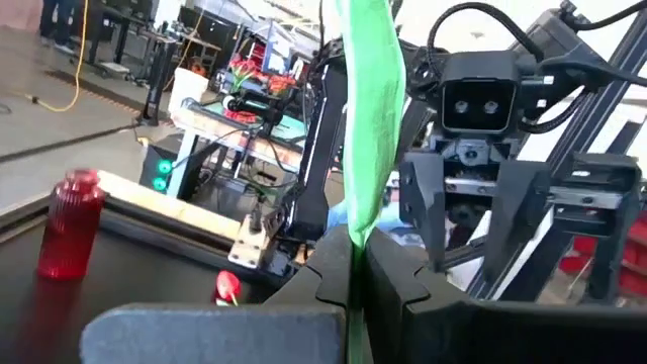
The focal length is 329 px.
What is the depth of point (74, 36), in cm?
461.3
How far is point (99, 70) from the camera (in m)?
4.744
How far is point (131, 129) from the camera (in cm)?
338.5
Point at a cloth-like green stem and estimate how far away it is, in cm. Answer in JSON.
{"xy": [366, 121], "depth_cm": 8.9}
